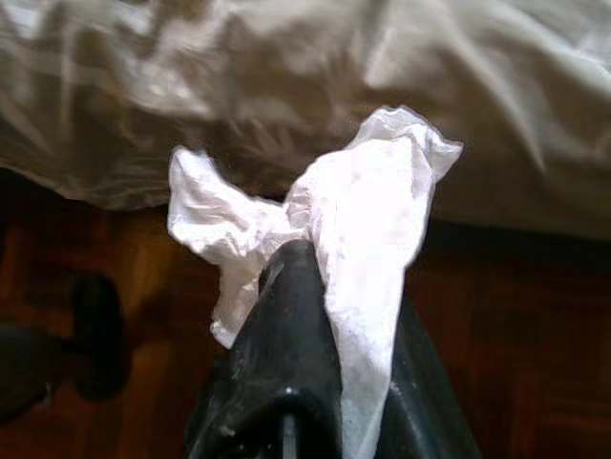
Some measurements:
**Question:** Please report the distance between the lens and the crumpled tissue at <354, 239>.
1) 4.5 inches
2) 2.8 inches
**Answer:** 2) 2.8 inches

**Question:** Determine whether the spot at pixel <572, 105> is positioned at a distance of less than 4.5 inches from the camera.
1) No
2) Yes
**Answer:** 1) No

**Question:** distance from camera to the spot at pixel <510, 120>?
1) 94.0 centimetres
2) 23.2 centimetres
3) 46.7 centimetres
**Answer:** 2) 23.2 centimetres

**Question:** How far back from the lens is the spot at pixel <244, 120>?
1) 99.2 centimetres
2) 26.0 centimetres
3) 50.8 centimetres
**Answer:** 2) 26.0 centimetres

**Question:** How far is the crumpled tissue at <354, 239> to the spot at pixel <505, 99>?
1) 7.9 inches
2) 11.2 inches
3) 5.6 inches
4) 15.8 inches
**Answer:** 1) 7.9 inches

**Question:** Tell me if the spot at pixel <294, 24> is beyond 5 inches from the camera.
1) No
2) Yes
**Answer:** 2) Yes

